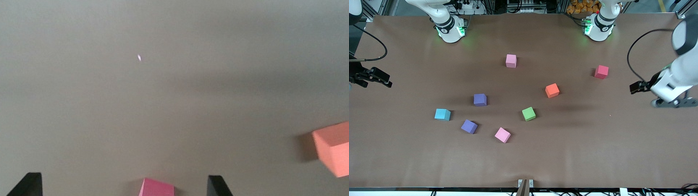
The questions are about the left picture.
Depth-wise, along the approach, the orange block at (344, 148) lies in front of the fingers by 269 mm.
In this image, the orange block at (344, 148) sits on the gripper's right.
